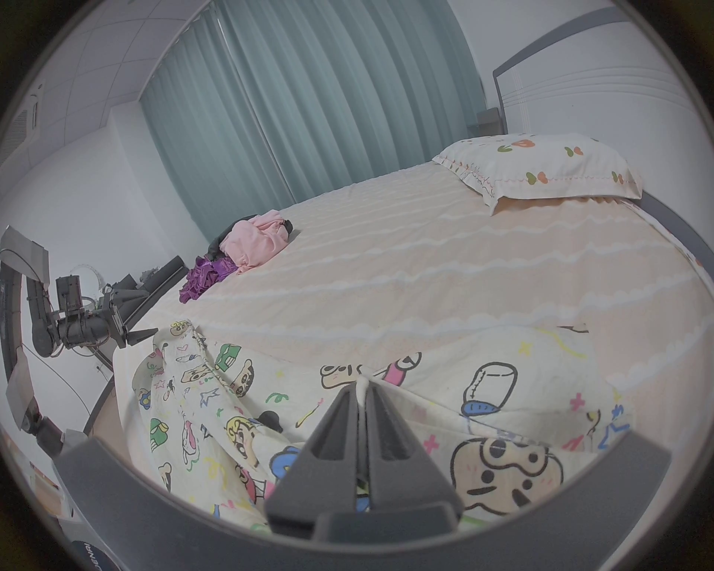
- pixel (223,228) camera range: 78.5 inches
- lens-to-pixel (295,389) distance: 5.9 inches
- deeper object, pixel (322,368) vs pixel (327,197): Pixel (327,197)
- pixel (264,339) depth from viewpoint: 8.7 inches
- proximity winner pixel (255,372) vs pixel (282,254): Pixel (255,372)
